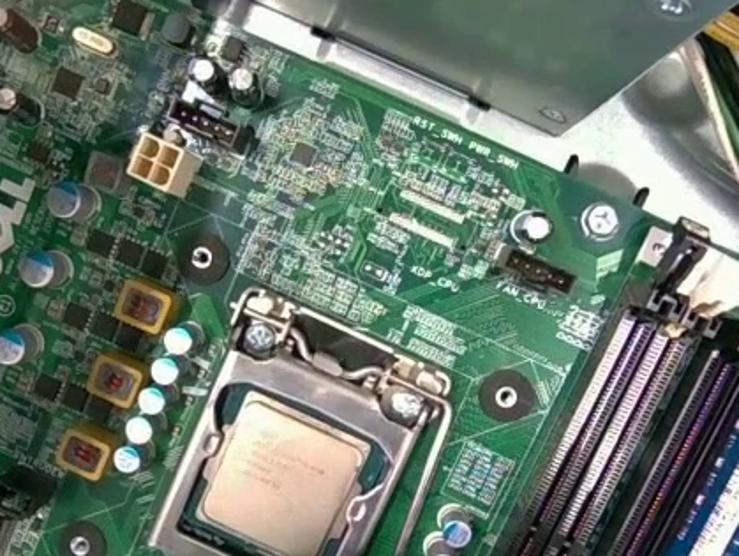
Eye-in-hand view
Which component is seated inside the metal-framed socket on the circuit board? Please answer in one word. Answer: Processor
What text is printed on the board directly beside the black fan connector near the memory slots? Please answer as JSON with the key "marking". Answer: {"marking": "FAN_CPU"}
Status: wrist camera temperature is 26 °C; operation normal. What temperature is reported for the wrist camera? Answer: The reported wrist camera temperature is 26 °C.
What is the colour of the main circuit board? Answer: Green
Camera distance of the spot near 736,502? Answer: 135 millimeters
